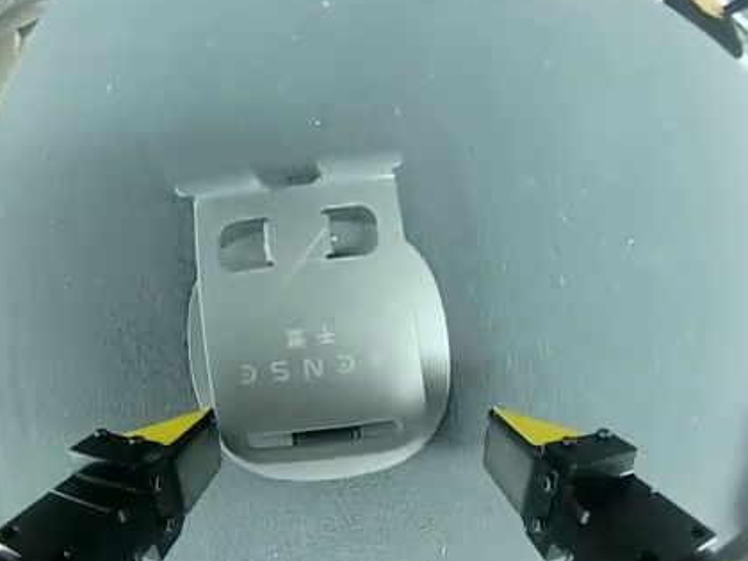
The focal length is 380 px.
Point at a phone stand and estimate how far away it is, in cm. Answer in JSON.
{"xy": [316, 364], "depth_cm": 9.9}
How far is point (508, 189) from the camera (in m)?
0.126
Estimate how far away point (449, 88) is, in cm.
12.8
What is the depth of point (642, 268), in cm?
12.7
